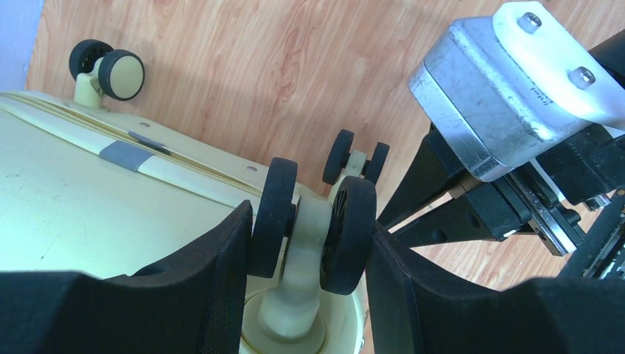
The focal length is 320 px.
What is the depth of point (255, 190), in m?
0.229
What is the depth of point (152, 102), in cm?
39.9
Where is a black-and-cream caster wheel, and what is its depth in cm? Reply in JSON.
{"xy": [350, 234], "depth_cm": 11.9}
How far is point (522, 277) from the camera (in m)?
0.352
